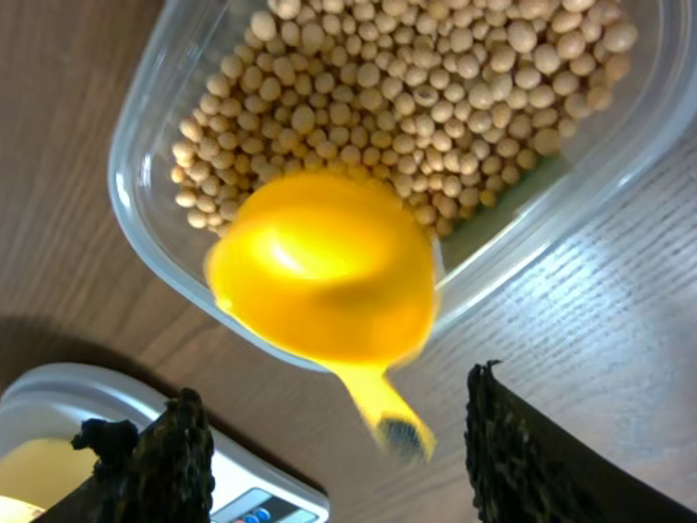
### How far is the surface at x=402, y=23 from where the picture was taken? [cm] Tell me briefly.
About 14.0 cm.

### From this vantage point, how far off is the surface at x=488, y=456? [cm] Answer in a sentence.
I'd say 7.6 cm.

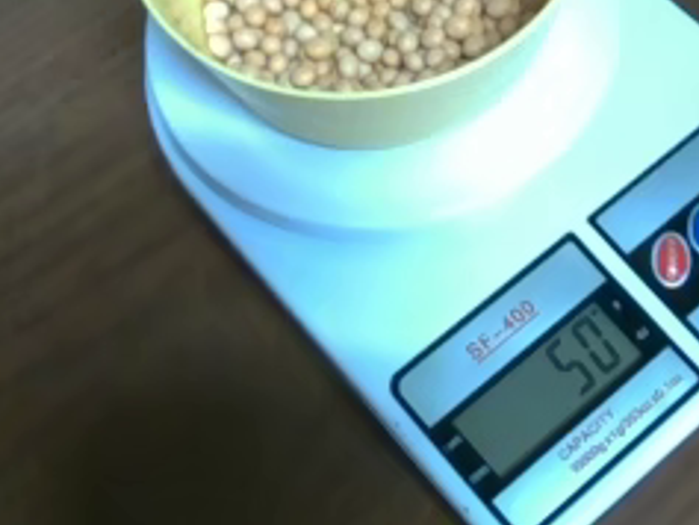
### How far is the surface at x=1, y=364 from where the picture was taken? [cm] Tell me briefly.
About 29.3 cm.

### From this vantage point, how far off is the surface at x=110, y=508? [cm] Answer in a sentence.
I'd say 27.0 cm.

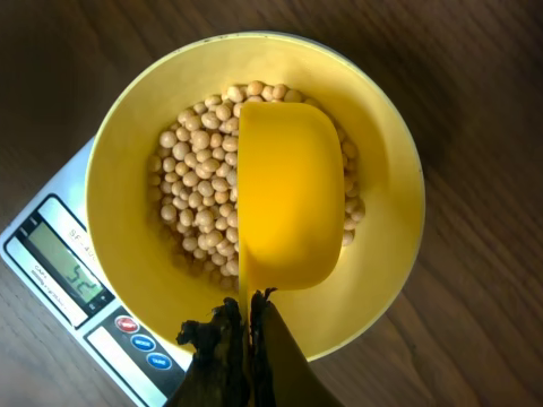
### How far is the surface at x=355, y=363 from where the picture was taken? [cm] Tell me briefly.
About 22.9 cm.

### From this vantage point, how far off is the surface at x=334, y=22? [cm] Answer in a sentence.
I'd say 19.5 cm.

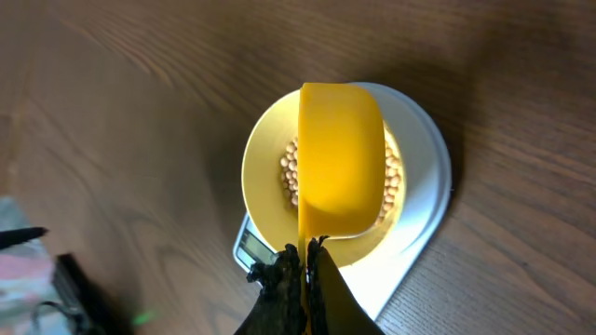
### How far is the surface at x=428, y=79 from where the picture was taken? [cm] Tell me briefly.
About 23.7 cm.

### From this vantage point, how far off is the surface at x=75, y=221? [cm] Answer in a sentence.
I'd say 54.9 cm.

